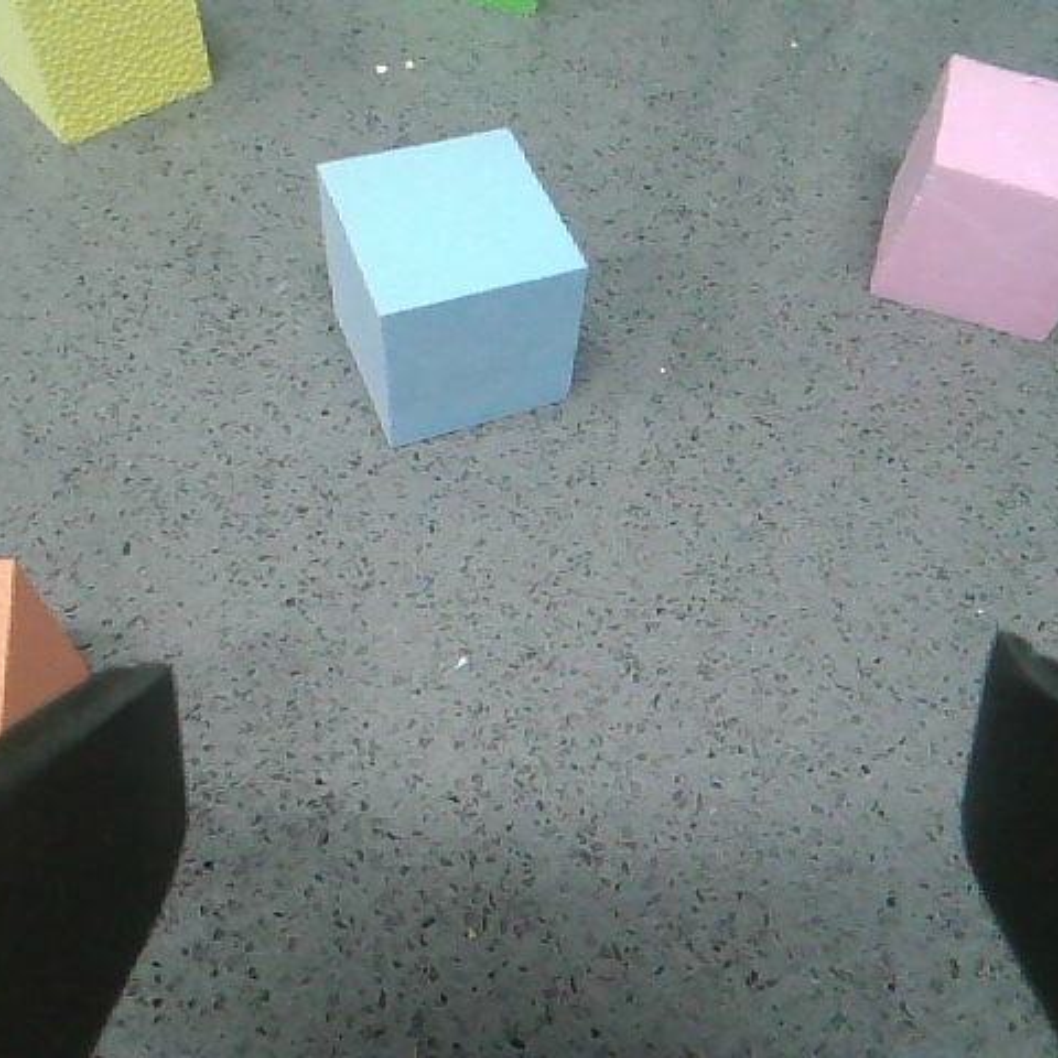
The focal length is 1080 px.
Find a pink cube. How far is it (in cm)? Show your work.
Pixel: (1008, 197)
Edge pixels: (980, 325), (1044, 79)
Apparent size = √((1044 - 980)² + (325 - 79)²) = 254 px
Actual size ≈ 8.2 cm
Distance = focal length · actual size / apparent size = 1080 · 8.2 / 254 = 34.9 cm
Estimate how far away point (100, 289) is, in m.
0.353
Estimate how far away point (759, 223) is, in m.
0.401
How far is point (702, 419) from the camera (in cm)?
34.7
